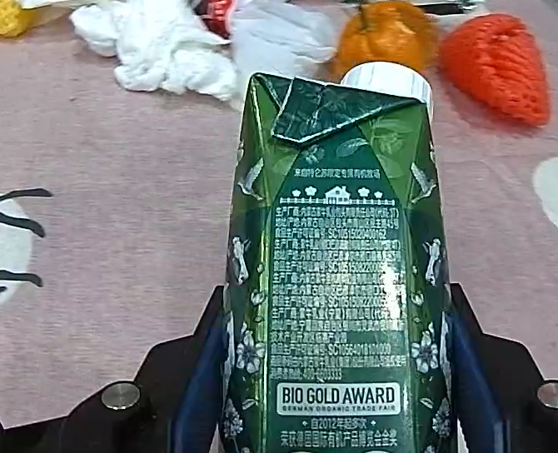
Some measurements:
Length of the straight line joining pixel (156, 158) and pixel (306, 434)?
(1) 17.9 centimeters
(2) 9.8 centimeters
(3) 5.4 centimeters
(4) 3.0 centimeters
1
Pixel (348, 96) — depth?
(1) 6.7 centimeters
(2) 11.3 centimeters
2
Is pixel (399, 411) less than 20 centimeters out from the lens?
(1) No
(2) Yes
2
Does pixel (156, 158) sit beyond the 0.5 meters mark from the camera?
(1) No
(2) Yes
1
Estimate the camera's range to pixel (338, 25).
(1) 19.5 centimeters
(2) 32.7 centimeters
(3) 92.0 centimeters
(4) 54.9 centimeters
2
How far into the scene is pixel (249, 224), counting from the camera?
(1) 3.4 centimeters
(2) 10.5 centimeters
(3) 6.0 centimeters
2
